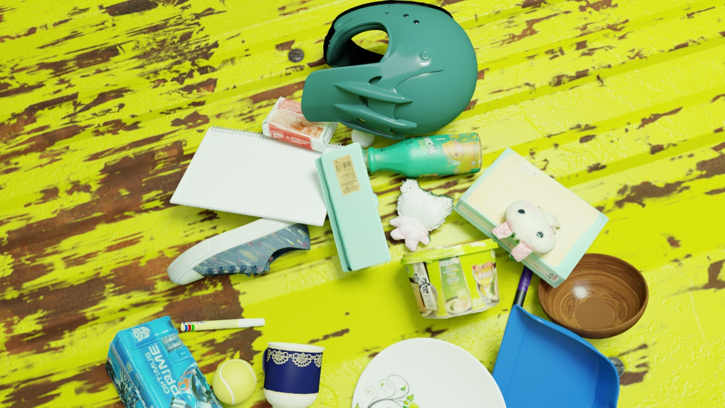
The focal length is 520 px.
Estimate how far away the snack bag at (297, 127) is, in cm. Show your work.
Edges: (268, 114), (331, 138)
True span across the view ≈ 11.6 cm
Apparent span = sqrt((331 - 268)^2 + (138 - 114)^2) = 67 px
Depth = focal length * true span / apparent span = 520 * 11.6 / 67 = 90.0 cm
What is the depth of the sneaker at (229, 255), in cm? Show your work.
Edges: (169, 279), (308, 228)
True span across the view ≈ 23.4 cm
Apparent span = sqrt((308 - 169)^2 + (279 - 228)^2) = 148 px
Depth = focal length * true span / apparent span = 520 * 23.4 / 148 = 82.2 cm
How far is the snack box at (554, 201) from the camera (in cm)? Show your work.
Edges: (479, 176), (584, 254)
True span across the view ≈ 20.4 cm
Apparent span = sqrt((584 - 479)^2 + (254 - 176)^2) = 131 px
Depth = focal length * true span / apparent span = 520 * 20.4 / 131 = 81.0 cm
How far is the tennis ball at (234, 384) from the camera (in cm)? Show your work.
Edges: (233, 358), (233, 405)
True span across the view ≈ 6.9 cm
Apparent span = 405 - 358 = 47 px
Depth = focal length * true span / apparent span = 520 * 6.9 / 47 = 76.3 cm
